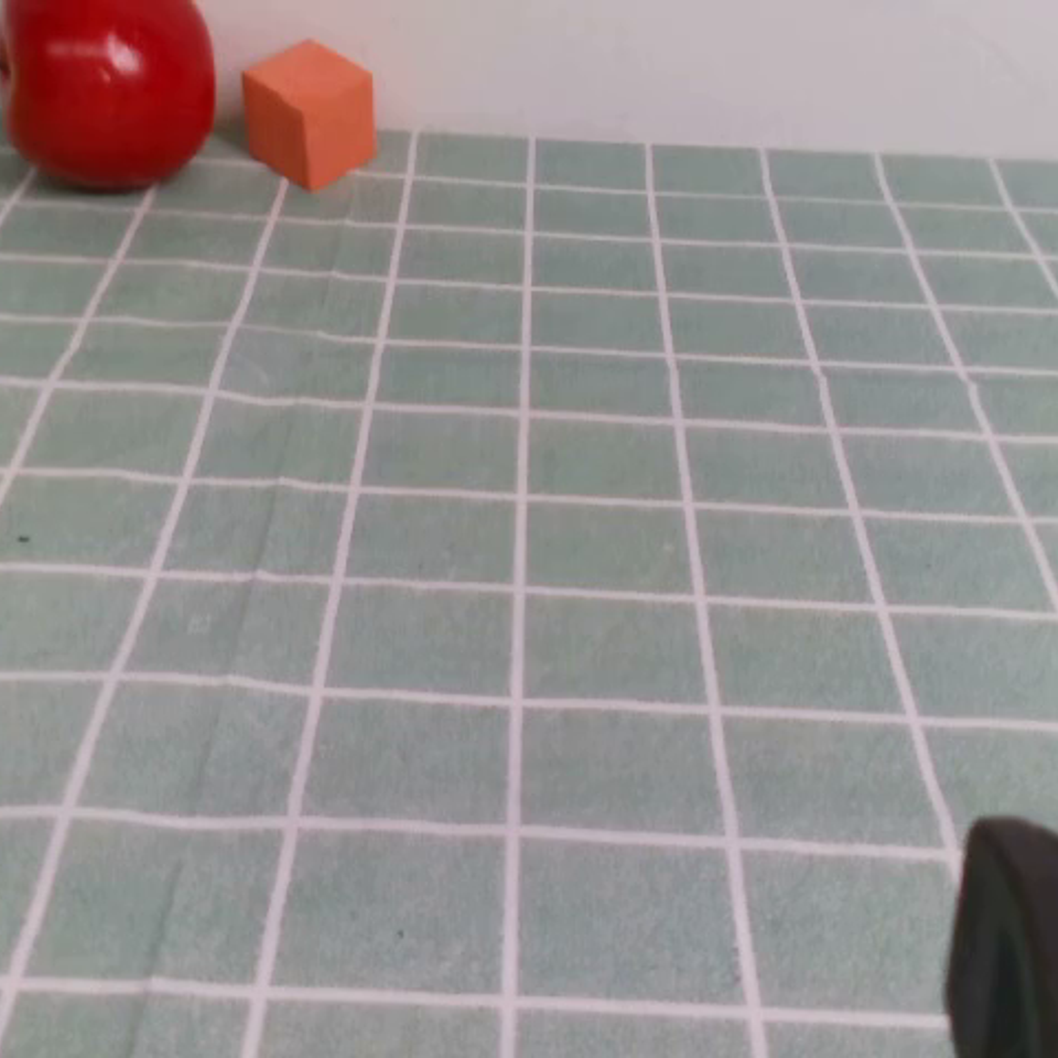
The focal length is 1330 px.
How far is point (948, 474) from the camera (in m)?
0.382
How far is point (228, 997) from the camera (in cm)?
25.1
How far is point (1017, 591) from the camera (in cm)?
34.7
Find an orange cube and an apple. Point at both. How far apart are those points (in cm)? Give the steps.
Orange cube: pixel (307, 100), depth ≈ 48.4 cm
Apple: pixel (106, 87), depth ≈ 45.5 cm
Difference in the image plane ≈ 6.3 cm
Depth difference = 48.4 - 45.5 = 2.9 cm
Distance = √(difference in the image plane² + depth difference²) = √(6.3² + 2.9²) = 6.9 cm
